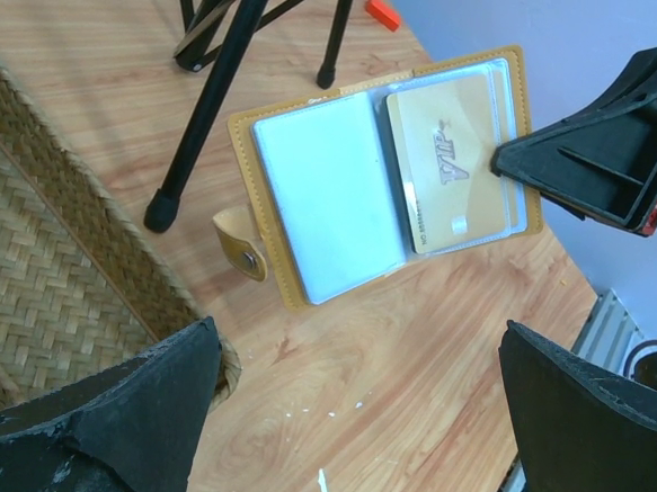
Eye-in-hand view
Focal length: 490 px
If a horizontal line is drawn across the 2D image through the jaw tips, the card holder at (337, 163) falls above it.
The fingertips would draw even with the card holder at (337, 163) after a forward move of 4.6 in.
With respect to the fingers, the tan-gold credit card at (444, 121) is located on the right.
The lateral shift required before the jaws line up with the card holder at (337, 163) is 0.5 in left.
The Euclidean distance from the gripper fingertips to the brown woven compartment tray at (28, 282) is 8.4 in.
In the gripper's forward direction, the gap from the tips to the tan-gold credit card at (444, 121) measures 5.5 in.
